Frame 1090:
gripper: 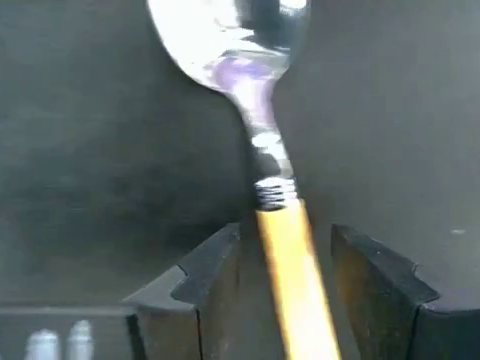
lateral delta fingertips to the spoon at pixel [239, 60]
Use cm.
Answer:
left 1.6 centimeters
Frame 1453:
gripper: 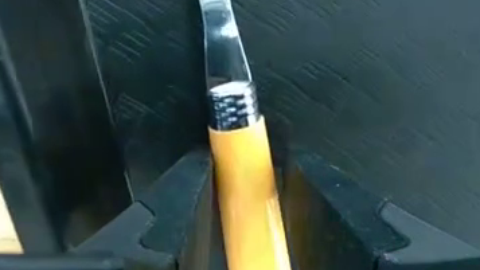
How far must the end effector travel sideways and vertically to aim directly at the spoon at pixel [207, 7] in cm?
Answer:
left 1.1 centimeters; up 4.0 centimeters
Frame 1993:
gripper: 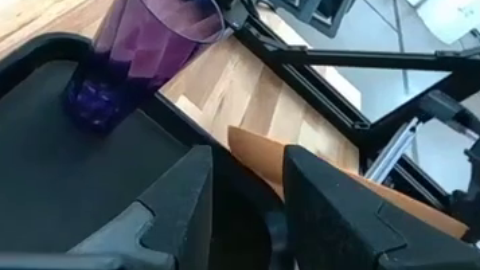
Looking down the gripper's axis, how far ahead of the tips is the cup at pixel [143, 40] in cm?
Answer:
23.1 centimeters
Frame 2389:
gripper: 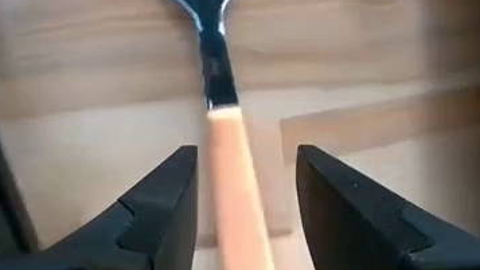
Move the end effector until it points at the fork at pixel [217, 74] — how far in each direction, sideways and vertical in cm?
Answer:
left 0.9 centimeters; up 1.6 centimeters
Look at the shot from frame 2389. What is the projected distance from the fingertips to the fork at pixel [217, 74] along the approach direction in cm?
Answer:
2.5 centimeters
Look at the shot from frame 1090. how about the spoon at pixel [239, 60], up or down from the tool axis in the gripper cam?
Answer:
up
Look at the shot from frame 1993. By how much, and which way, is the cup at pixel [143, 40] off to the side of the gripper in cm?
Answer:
left 6.4 centimeters
